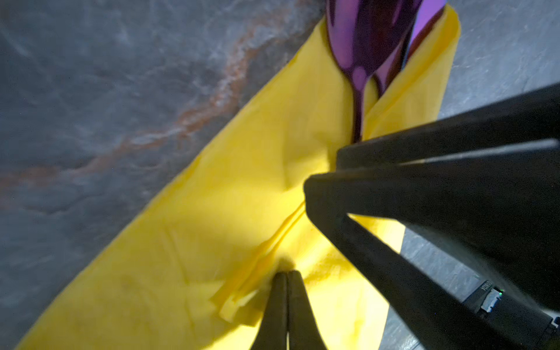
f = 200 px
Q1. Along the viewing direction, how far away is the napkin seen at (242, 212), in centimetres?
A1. 7 centimetres

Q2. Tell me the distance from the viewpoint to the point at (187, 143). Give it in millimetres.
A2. 63 millimetres

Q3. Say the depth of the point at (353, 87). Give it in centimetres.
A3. 8 centimetres

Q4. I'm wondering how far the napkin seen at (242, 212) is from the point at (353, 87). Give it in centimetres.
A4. 6 centimetres

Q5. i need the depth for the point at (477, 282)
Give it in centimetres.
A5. 27 centimetres

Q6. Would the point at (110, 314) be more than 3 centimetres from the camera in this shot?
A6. yes

